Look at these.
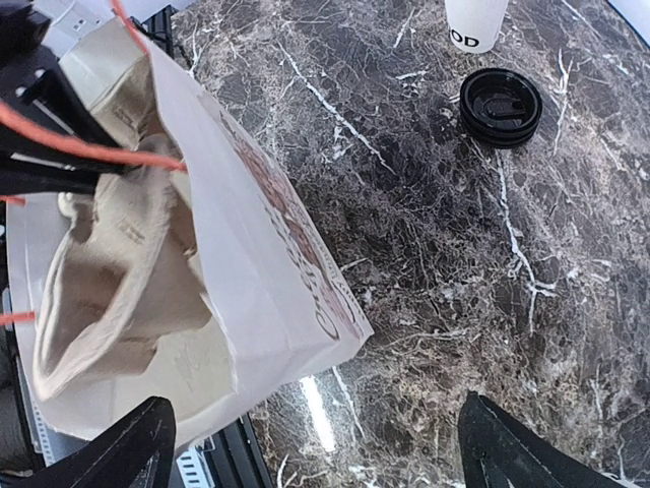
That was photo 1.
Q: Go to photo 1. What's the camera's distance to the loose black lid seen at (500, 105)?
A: I'd estimate 31 centimetres.
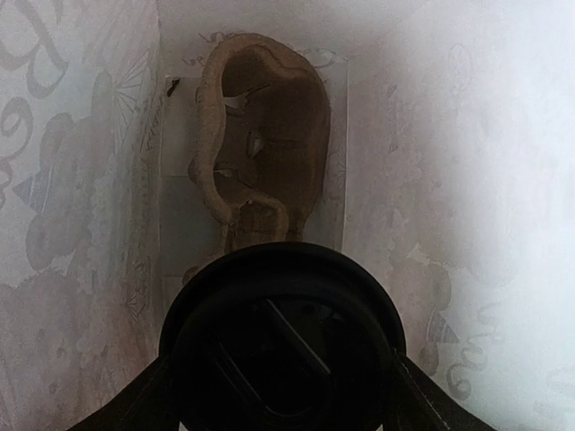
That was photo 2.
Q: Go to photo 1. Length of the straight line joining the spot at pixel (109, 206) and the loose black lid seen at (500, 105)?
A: Roughly 36 centimetres in a straight line.
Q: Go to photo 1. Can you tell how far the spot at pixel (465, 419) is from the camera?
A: Estimated at 9 centimetres.
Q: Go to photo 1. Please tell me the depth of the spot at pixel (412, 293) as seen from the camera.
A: That's 33 centimetres.
